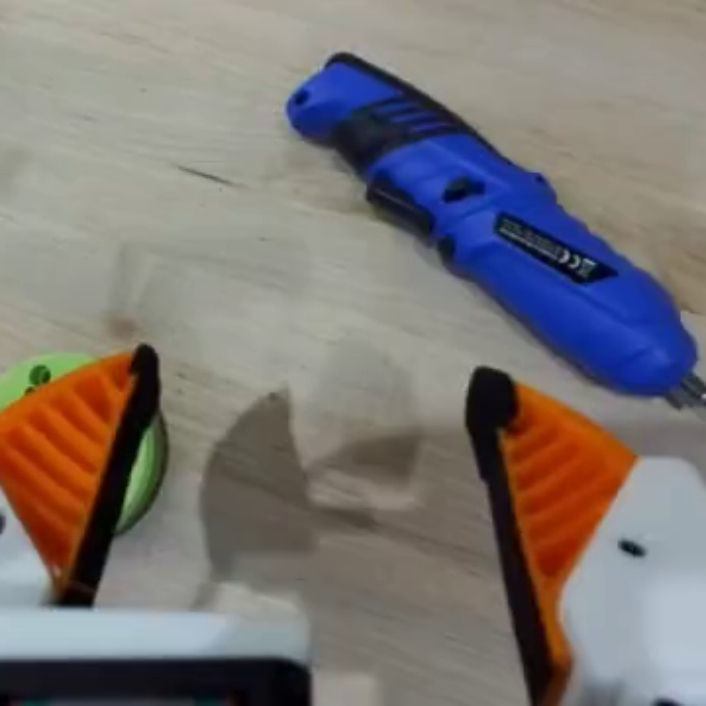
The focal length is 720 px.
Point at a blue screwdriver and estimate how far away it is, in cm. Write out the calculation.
Pixel: (448, 187)
Edges: (483, 288), (556, 196)
Size in pixels = sqrt((556 - 483)^2 + (288 - 196)^2) = 117 px
True size ≈ 4.8 cm
Distance = focal length * true size / size in pixels = 720 * 4.8 / 117 = 29.5 cm
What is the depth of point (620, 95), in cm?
33.7
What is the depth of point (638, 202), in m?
0.33
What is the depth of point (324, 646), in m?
0.31
